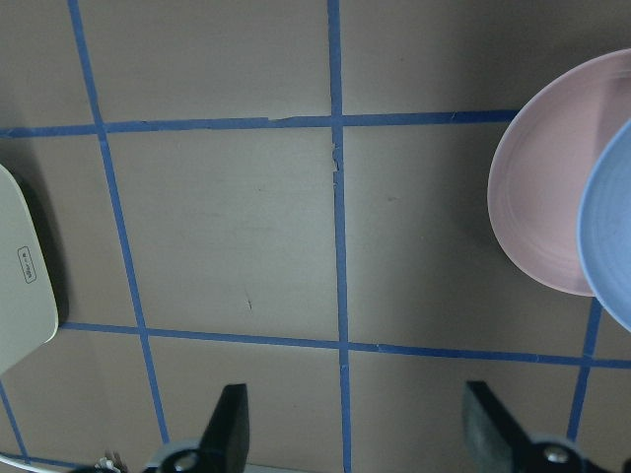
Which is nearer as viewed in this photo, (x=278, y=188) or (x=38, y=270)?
(x=278, y=188)

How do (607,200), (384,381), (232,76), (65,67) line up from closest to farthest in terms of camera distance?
(607,200) → (232,76) → (65,67) → (384,381)

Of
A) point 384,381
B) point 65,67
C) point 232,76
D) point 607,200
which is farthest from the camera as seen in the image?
point 384,381

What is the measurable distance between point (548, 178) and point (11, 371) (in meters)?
0.694

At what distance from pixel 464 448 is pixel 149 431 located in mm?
401

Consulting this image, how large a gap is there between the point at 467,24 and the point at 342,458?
0.489m

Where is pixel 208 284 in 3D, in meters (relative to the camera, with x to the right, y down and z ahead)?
(-0.121, 0.051, 0.503)

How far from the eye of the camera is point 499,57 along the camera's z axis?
0.368 m

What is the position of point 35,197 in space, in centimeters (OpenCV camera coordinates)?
(-31.4, -4.5, 50.7)

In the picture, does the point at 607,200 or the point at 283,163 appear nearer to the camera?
the point at 607,200

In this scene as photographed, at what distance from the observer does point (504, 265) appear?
16.98 inches

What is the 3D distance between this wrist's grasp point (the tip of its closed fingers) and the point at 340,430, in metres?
0.419

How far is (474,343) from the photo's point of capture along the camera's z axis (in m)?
0.467

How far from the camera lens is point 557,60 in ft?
1.185

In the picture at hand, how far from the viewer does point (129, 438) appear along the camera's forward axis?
0.619 m

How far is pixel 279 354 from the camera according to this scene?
1.705 ft

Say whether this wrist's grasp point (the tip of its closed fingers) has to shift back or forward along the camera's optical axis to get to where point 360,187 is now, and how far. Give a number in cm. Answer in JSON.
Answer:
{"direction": "forward", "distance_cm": 27.0}

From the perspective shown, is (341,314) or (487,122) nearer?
(487,122)

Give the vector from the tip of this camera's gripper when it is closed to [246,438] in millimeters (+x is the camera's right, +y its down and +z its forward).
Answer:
(-37, 12, -1)

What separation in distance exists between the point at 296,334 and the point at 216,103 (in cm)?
25.5

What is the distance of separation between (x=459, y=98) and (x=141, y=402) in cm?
52.2

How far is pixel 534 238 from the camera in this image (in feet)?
1.324

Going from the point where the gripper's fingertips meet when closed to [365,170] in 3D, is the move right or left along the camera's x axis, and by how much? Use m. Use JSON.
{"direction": "right", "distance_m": 0.031}

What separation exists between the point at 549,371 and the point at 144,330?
45.0 cm

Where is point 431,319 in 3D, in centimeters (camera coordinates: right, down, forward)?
(11.6, 8.3, 46.7)

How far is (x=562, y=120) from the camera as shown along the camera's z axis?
0.366m

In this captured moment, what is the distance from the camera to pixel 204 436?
4.71 inches
